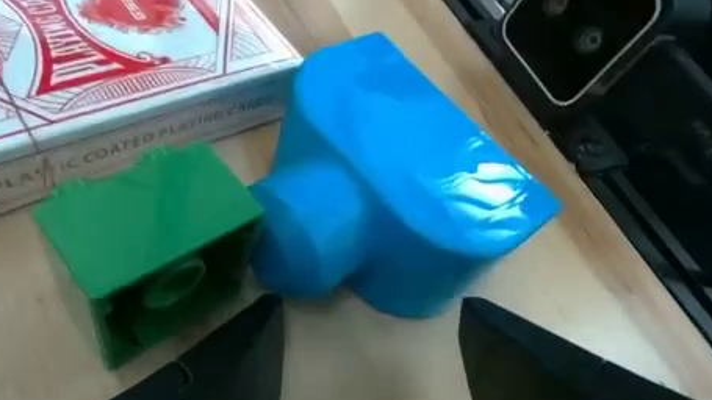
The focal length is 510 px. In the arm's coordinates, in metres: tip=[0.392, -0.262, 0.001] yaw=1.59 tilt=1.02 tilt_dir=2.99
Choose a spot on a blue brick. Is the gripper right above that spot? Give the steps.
Blue brick: pixel (415, 216)
Spot straight below the gripper: (365, 341)
Error right in the picture ≈ 0.001 m
Error up in the picture ≈ 0.012 m
Picture right, in the arm's axes = (cos(yaw), sin(yaw)) = (cos(1.59), sin(1.59)) = (-0.019, 1.000)
Picture up, in the arm's axes = (-sin(yaw), cos(yaw)) = (-1.000, -0.019)
Move = error right · picture right + error up · picture up = 0.001 · (-0.019, 1.000) + 0.012 · (-1.000, -0.019) = (-0.012, 0.001) m
Target = tip + move = (0.392, -0.262) + (-0.012, 0.001) = (0.380, -0.261) m
Distance to move = √((-0.012)² + 0.001²) = 0.012 m
Lined up (within 0.02 m)? 0.012 < 0.02, so yes
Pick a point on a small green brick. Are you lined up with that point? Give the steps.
Small green brick: pixel (149, 246)
Spot straight below the gripper: (365, 341)
Error right in the picture ≈ -0.046 m
Error up in the picture ≈ -0.004 m
Picture right, in the arm's axes = (cos(yaw), sin(yaw)) = (cos(1.59), sin(1.59)) = (-0.019, 1.000)
Picture up, in the arm's axes = (-sin(yaw), cos(yaw)) = (-1.000, -0.019)
Move = error right · picture right + error up · picture up = -0.046 · (-0.019, 1.000) + (-0.004) · (-1.000, -0.019) = (0.005, -0.046) m
Target = tip + move = (0.392, -0.262) + (0.005, -0.046) = (0.397, -0.308) m
Distance to move = √(0.005² + (-0.046)²) = 0.046 m
Lined up (within 0.02 m)? 0.046 ≥ 0.02, so no
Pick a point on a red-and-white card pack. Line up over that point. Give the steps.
Red-and-white card pack: pixel (47, 57)
Spot straight below the gripper: (365, 341)
Error right in the picture ≈ -0.078 m
Error up in the picture ≈ 0.046 m
Picture right, in the arm's axes = (cos(yaw), sin(yaw)) = (cos(1.59), sin(1.59)) = (-0.019, 1.000)
Picture up, in the arm's axes = (-sin(yaw), cos(yaw)) = (-1.000, -0.019)
Move = error right · picture right + error up · picture up = -0.078 · (-0.019, 1.000) + 0.046 · (-1.000, -0.019) = (-0.045, -0.079) m
Target = tip + move = (0.392, -0.262) + (-0.045, -0.079) = (0.347, -0.341) m
Distance to move = √((-0.045)² + (-0.079)²) = 0.091 m
Lined up before the move (within 0.02 m)? 0.091 ≥ 0.02, so no
